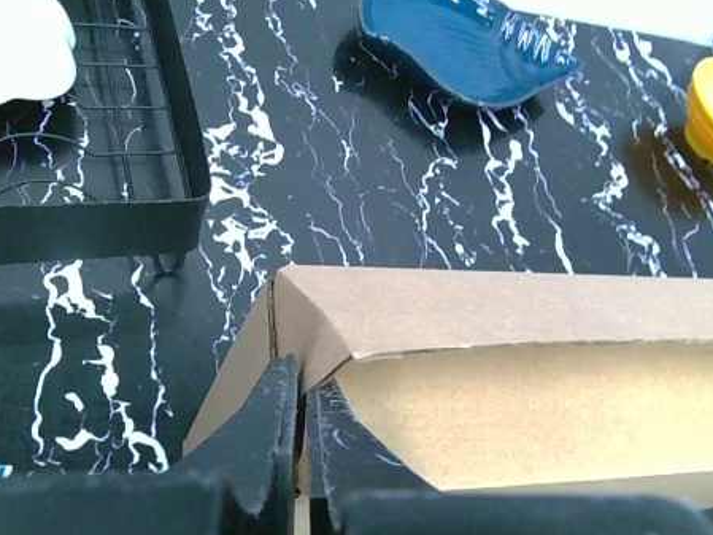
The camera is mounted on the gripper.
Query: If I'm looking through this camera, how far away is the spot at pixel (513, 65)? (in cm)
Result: 57.2
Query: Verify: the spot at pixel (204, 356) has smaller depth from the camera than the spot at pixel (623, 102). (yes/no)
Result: yes
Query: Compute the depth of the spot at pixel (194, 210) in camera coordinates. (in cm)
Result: 30.5
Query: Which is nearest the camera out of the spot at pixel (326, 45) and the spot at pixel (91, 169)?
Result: spot at pixel (91, 169)
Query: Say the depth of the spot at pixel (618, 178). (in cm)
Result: 56.4
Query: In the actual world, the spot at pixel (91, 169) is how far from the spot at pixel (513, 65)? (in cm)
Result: 38.0
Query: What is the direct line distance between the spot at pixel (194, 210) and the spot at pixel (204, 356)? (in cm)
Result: 8.6
